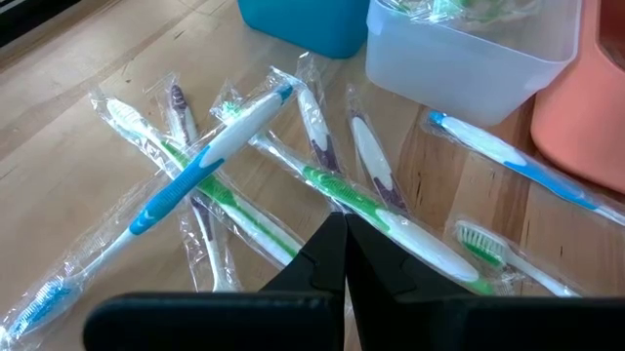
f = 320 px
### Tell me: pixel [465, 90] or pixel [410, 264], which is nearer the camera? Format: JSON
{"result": "pixel [410, 264]"}

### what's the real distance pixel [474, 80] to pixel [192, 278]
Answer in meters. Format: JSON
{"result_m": 0.208}

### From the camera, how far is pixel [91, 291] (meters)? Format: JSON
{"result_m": 0.159}

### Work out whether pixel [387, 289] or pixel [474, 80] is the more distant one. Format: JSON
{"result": "pixel [474, 80]"}

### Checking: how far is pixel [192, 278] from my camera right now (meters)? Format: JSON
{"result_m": 0.165}

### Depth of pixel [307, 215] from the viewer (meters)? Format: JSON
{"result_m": 0.187}

